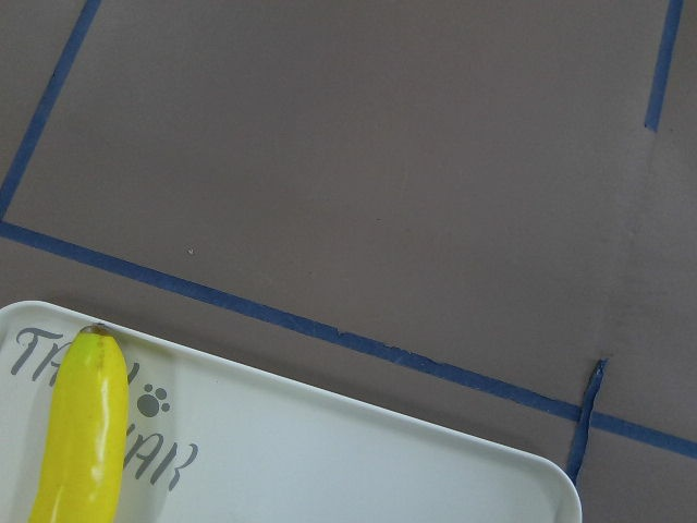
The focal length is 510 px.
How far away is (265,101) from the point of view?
0.350 m

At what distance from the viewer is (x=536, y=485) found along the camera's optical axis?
0.312 m

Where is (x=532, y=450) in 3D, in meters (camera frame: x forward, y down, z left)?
(0.319, 0.117, -0.115)

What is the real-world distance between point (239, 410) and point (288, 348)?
4.8cm

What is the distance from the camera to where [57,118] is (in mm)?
341

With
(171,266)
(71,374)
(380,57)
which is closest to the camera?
(71,374)

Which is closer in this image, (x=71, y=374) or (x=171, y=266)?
(x=71, y=374)

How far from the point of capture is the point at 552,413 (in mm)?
324

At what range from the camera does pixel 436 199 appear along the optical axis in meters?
0.343

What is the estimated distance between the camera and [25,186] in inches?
13.08

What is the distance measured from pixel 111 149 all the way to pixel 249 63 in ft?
0.364

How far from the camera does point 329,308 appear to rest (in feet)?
1.076

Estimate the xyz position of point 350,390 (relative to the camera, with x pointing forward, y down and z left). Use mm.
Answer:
(320, 80, -1)

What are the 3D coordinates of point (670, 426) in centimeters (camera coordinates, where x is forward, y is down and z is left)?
(32.6, 10.5, -20.8)

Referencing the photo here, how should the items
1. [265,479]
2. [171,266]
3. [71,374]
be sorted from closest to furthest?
[71,374] → [265,479] → [171,266]

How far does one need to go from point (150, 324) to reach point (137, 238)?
57mm

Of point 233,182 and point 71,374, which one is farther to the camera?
point 233,182

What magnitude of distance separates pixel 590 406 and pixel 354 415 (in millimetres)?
152

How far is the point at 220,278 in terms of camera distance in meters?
0.328

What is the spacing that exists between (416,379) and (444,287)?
0.206ft

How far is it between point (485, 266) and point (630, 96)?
16.7 centimetres

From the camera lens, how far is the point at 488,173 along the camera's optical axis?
0.348 meters
